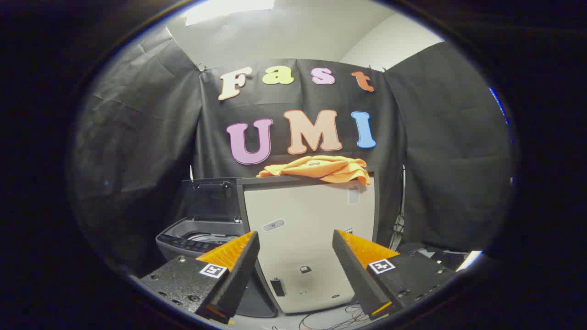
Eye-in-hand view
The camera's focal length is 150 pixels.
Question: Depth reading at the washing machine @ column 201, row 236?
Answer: The washing machine @ column 201, row 236 sits about 528 millimetres away.

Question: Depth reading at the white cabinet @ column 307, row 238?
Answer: The white cabinet @ column 307, row 238 sits about 361 millimetres away.

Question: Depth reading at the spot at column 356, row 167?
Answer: The spot at column 356, row 167 sits about 339 millimetres away.

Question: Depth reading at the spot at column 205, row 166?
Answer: The spot at column 205, row 166 sits about 802 millimetres away.

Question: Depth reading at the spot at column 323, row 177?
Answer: The spot at column 323, row 177 sits about 346 millimetres away.

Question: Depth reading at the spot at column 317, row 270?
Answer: The spot at column 317, row 270 sits about 366 millimetres away.

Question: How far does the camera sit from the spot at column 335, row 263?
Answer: It's 372 millimetres away.

